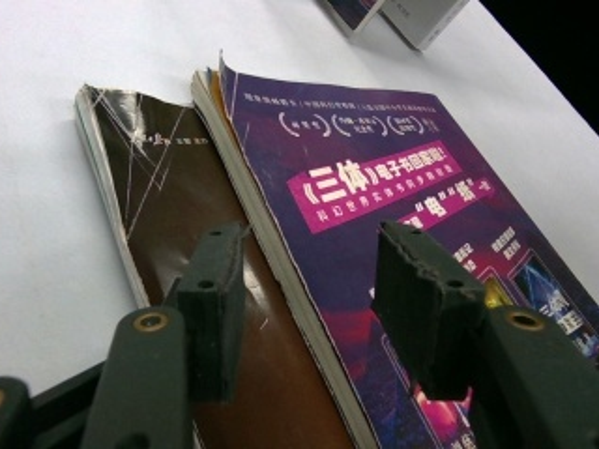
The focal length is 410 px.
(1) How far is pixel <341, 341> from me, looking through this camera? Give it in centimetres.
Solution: 13.2 centimetres
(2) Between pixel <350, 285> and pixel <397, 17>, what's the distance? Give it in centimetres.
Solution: 28.2 centimetres
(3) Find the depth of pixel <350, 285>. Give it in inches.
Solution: 5.8 inches
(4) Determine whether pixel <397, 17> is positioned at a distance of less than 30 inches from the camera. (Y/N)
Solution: Y
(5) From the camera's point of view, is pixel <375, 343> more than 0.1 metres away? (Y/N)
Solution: Y
